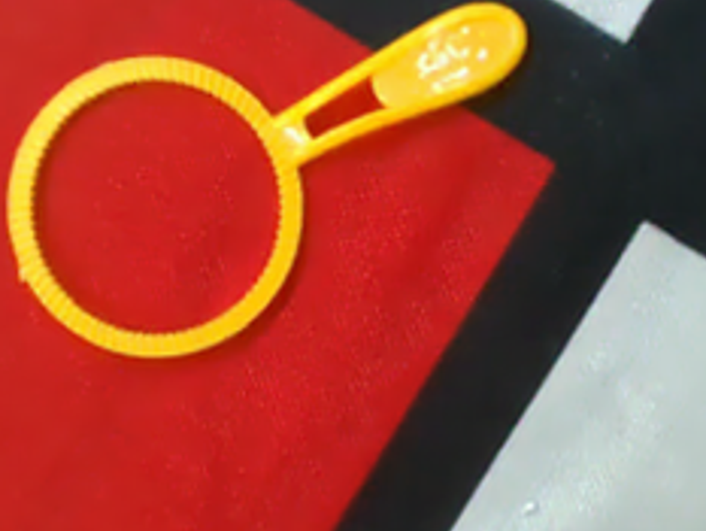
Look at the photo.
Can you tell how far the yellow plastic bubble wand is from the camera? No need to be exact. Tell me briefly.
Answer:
Depth: 27 cm.
